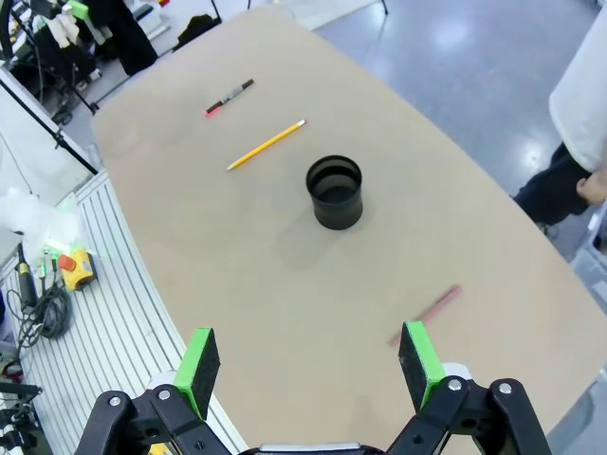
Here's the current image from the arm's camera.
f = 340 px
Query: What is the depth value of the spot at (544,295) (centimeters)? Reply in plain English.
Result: From the lens, the spot at (544,295) is about 46.3 cm away.
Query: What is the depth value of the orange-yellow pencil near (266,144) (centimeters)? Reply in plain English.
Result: From the lens, the orange-yellow pencil near (266,144) is about 65.0 cm away.
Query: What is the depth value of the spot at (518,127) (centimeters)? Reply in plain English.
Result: From the lens, the spot at (518,127) is about 160.8 cm away.
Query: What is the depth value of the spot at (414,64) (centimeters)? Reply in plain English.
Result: From the lens, the spot at (414,64) is about 188.7 cm away.
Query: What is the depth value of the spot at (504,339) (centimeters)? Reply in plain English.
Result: From the lens, the spot at (504,339) is about 45.5 cm away.
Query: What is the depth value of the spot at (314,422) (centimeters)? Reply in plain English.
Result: From the lens, the spot at (314,422) is about 46.6 cm away.
